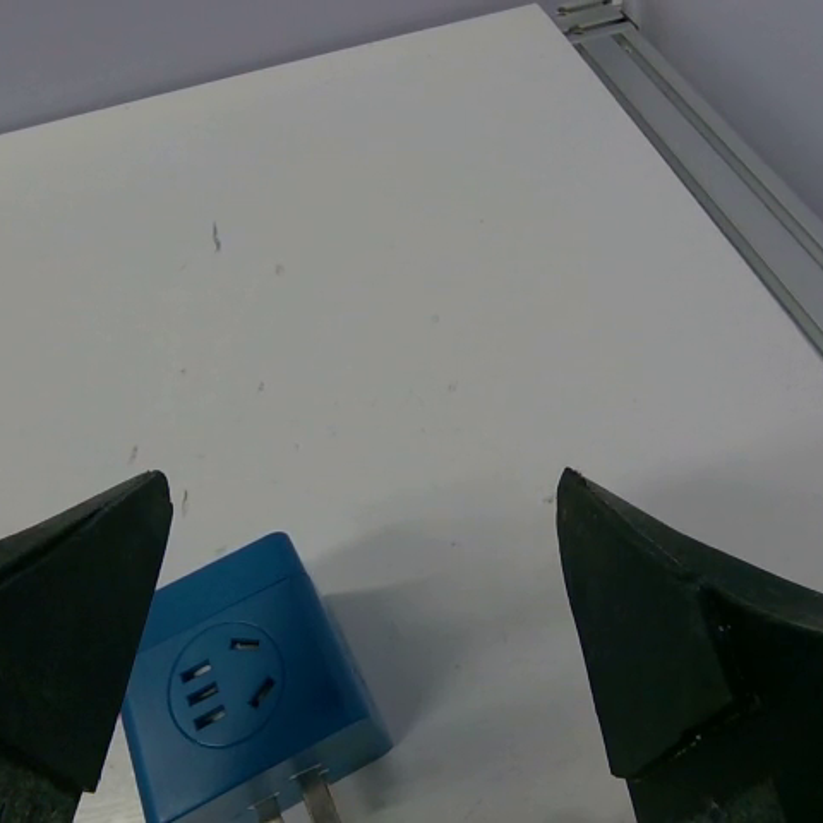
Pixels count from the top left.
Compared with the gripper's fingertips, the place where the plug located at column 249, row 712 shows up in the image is lower.
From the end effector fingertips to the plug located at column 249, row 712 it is 6.8 cm.
